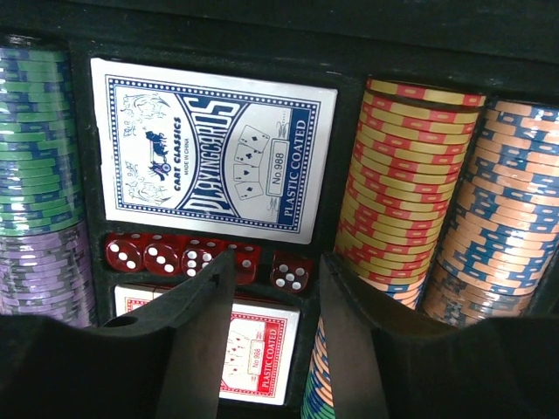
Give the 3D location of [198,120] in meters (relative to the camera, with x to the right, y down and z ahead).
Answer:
(-0.031, -0.035, 0.130)

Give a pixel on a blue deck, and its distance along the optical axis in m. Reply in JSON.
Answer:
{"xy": [210, 147], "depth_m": 0.134}

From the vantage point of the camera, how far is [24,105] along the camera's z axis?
11.6 cm

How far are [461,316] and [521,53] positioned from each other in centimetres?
9.9

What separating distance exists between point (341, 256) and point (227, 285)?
0.047 metres

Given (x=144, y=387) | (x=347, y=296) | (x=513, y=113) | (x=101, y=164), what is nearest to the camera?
(x=144, y=387)

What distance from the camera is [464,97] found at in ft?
0.340

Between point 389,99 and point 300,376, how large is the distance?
14.4 centimetres

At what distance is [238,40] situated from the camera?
10.6 cm

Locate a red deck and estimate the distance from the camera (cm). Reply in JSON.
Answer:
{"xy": [258, 353], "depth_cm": 17.5}

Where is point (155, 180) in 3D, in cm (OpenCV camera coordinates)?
(-5.1, -1.3, 14.0)

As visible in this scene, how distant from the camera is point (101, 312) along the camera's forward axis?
0.558 feet

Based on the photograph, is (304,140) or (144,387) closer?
(144,387)

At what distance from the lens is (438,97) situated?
0.340 ft

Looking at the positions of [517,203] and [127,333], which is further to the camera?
[517,203]

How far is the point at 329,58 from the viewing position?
10.7 centimetres

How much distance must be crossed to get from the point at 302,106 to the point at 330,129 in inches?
0.54

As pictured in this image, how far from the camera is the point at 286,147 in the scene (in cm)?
13.2

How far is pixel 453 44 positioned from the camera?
9.5 centimetres
